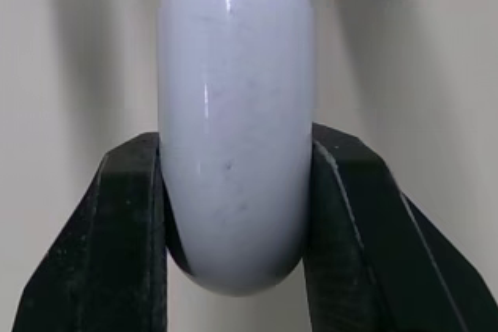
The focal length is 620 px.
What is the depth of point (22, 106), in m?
0.18
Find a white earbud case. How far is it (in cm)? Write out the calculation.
Position in the image: (235, 99)
Edge pixels: (158, 106), (312, 106)
Size in the image = 312 - 158 = 154 px
Physical size ≈ 2.0 cm
Distance = focal length × physical size / size in the image = 620 × 2.0 / 154 = 8.1 cm
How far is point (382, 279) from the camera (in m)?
0.06
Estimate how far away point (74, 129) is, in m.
0.17
